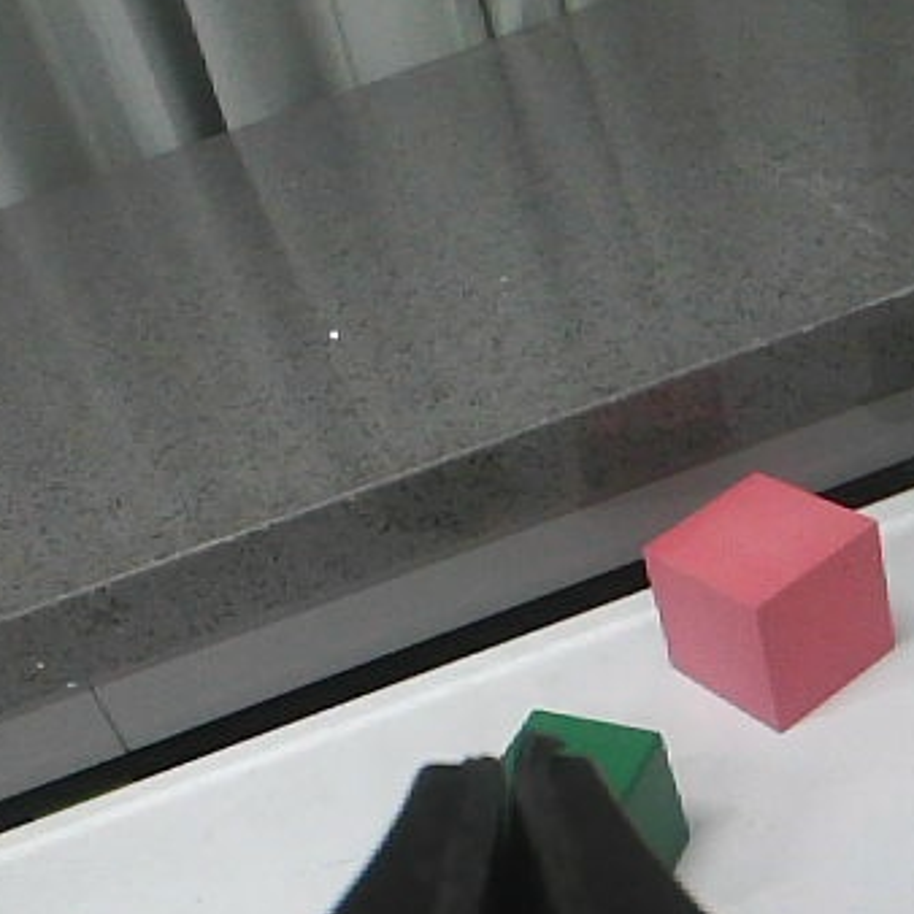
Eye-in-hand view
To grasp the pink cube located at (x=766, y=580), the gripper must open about 0.094 m.
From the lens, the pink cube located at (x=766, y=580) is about 0.457 m away.
